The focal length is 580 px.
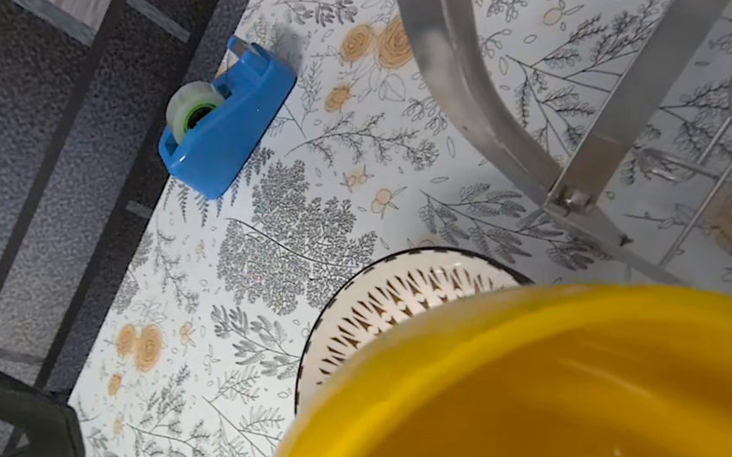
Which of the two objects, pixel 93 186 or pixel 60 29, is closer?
pixel 60 29

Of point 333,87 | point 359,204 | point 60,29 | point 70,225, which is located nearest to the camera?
point 359,204

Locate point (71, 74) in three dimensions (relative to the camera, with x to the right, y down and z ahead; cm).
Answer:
(-27.3, -13.4, 49.5)

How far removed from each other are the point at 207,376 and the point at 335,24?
0.265 m

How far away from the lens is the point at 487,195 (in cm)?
32.6

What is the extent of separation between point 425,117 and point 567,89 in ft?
0.260

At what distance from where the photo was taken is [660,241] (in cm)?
27.1

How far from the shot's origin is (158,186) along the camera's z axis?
591 millimetres

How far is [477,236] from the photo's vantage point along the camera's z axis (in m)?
0.321

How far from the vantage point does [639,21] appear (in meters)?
0.310

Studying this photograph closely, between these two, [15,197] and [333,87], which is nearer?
[333,87]

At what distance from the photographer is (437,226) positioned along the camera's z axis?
337mm

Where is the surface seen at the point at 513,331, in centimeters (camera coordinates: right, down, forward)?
(1.8, 1.2, 7.9)

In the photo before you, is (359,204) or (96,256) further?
(96,256)

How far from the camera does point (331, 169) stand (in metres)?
0.400

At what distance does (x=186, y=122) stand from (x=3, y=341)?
304 mm

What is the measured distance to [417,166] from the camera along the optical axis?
0.360m

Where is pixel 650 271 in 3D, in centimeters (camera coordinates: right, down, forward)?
(11.1, 1.8, 26.8)

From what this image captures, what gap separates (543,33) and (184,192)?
310 millimetres

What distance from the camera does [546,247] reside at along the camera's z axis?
0.298 m

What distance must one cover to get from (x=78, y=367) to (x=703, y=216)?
0.573 m

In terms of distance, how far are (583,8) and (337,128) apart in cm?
15.5

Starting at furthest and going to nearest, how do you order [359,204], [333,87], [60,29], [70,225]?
[70,225], [60,29], [333,87], [359,204]
